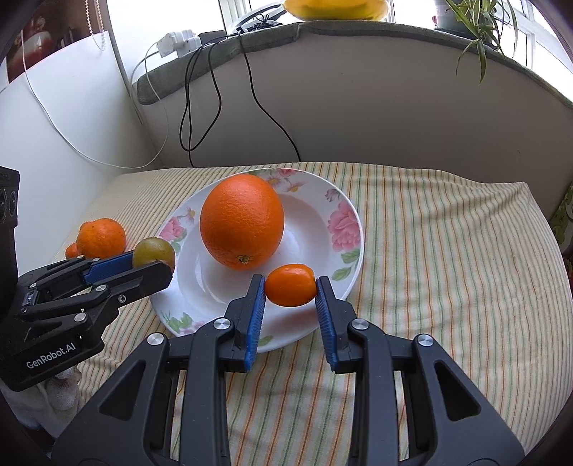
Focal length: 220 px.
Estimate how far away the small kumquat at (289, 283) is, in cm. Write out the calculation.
True span ≈ 2.3 cm
Opposite edges: (287, 264), (293, 307)
Apparent span = √((293 - 287)² + (307 - 264)²) = 43 px
Depth = focal length × true span / apparent span = 220 × 2.3 / 43 = 11.8 cm
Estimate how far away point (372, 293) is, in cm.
15.1
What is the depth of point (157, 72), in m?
0.34
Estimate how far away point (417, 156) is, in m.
0.36
